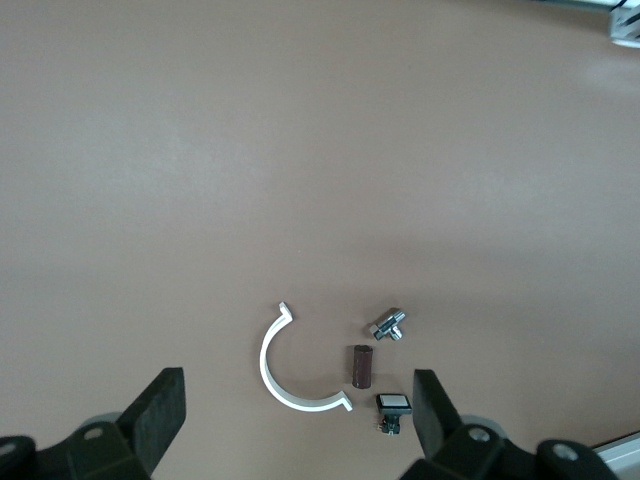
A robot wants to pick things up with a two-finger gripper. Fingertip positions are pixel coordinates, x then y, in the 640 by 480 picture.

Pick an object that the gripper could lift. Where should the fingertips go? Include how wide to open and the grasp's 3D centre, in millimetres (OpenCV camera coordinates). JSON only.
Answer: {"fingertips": [[366, 403], [411, 410]], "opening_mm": 76, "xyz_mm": [106, 262, 623]}

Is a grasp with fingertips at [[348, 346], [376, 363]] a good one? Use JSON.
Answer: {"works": true}

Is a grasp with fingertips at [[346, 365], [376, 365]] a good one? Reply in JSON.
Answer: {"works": true}

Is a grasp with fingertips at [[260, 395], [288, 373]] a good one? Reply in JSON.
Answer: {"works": true}

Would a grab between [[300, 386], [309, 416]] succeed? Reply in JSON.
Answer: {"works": true}

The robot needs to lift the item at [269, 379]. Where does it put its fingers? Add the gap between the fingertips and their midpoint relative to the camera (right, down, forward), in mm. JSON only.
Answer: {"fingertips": [[264, 389], [281, 378]], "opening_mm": 32, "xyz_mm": [-79, 220, 609]}

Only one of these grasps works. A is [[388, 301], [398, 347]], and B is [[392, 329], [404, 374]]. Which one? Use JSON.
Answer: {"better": "A", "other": "finger_hits_object"}

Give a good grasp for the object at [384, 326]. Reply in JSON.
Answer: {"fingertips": [[380, 312], [400, 341]]}

